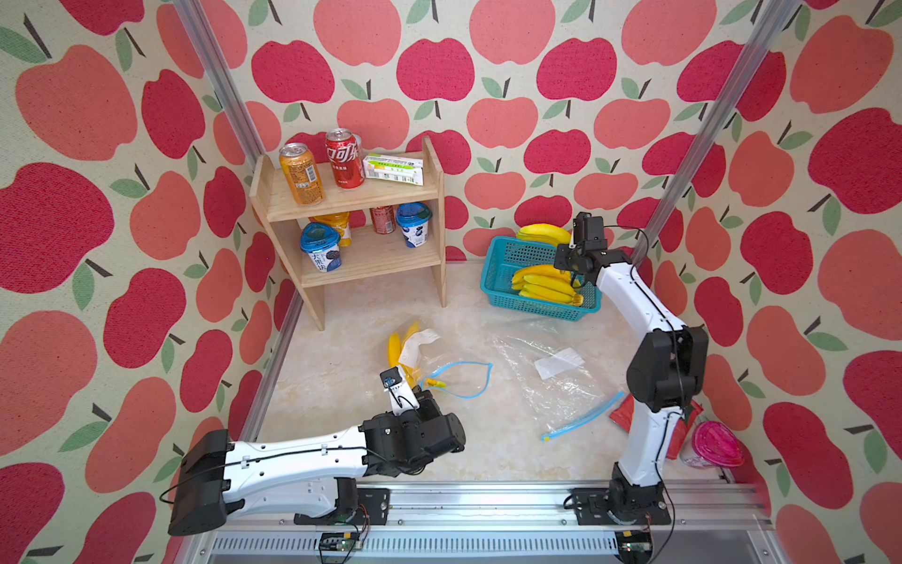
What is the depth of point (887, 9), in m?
0.539
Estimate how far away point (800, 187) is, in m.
0.674
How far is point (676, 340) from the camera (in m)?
0.545
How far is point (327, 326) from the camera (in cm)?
107.0
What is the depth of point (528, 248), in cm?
116.6
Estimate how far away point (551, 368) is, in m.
0.909
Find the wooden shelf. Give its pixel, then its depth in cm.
(370, 256), 97.4 cm
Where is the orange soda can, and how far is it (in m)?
(299, 163), 0.668 m
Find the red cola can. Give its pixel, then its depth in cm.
(347, 166), 74.8 cm
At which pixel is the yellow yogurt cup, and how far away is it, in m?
(339, 221), 0.905 m
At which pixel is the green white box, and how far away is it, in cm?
(381, 168), 78.3 cm
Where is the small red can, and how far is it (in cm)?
(383, 219), 96.2 cm
